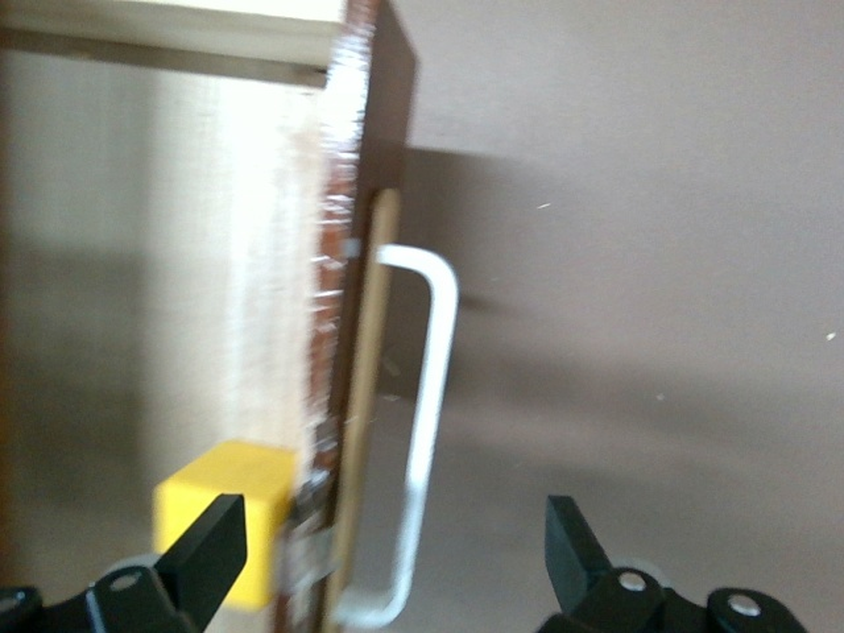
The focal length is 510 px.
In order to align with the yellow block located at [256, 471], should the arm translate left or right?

left

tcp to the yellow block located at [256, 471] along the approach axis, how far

0.065 m

